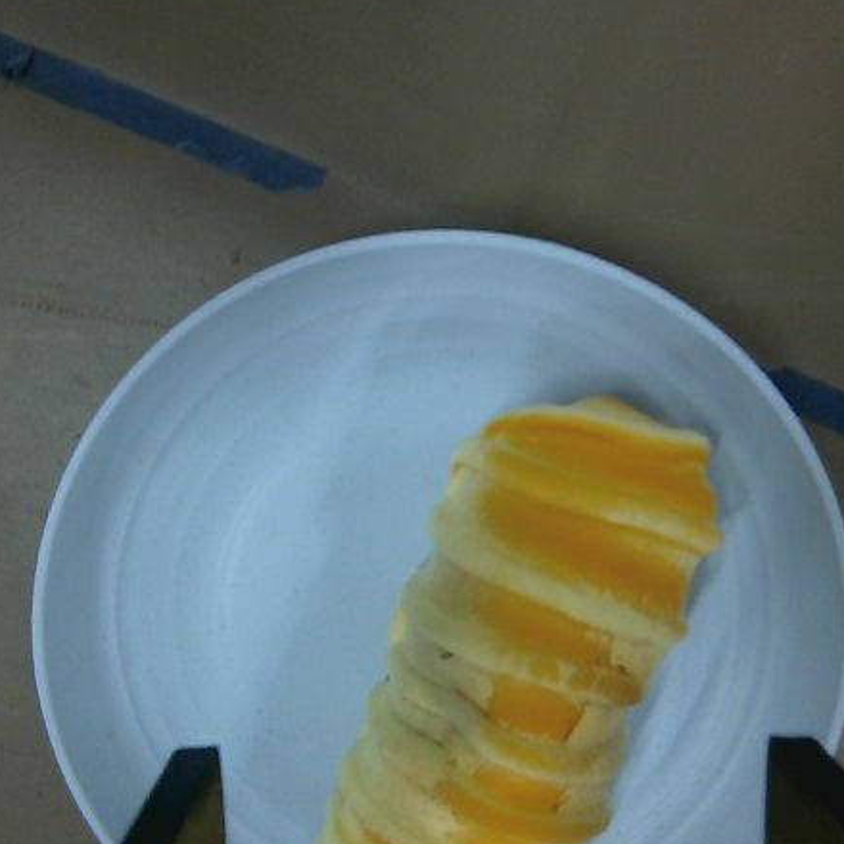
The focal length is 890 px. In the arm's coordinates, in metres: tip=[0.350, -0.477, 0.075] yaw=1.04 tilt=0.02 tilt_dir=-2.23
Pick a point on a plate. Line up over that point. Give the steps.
Plate: at (250, 492)
Where the gripper would land: (481, 698)
Offset right in the image: about -0.057 m
Offset up in the image: about 0.040 m
Image right, in the arm's axes = (cos(yaw), sin(yaw)) = (cos(1.04), sin(1.04)) = (0.506, 0.862)
Image up, in the arm's axes = (-sin(yaw), cos(yaw)) = (-0.862, 0.506)
Move = offset right * image right + offset up * image up = -0.057 * (0.506, 0.862) + 0.040 * (-0.862, 0.506) = (-0.063, -0.029) m
Goal = tip + move = (0.350, -0.477) + (-0.063, -0.029) = (0.287, -0.506) m
Length of the move = sqrt((-0.063)^2 + (-0.029)^2) = 0.069 m
Lined up to begin with (within 0.02 m)? 0.069 >= 0.02, so no
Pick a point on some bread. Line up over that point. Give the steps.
Bread: at (574, 520)
Where the gripper would land: (481, 698)
Offset right in the image: about 0.021 m
Offset up in the image: about 0.038 m
Image right, in the arm's axes = (cos(yaw), sin(yaw)) = (cos(1.04), sin(1.04)) = (0.506, 0.862)
Image up, in the arm's axes = (-sin(yaw), cos(yaw)) = (-0.862, 0.506)
Move = offset right * image right + offset up * image up = 0.021 * (0.506, 0.862) + 0.038 * (-0.862, 0.506) = (-0.022, 0.037) m
Goal = tip + move = (0.350, -0.477) + (-0.022, 0.037) = (0.328, -0.440) m
Length of the move = sqrt((-0.022)^2 + 0.037^2) = 0.043 m
Lined up to begin with (within 0.02 m)? 0.043 >= 0.02, so no
